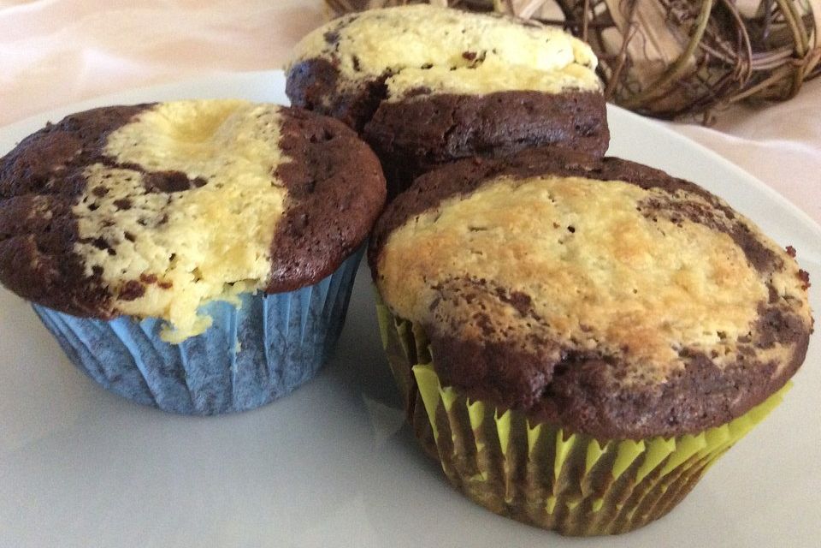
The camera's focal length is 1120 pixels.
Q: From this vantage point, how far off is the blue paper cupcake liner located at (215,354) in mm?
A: about 226 millimetres
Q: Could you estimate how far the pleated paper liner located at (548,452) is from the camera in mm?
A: about 203 millimetres
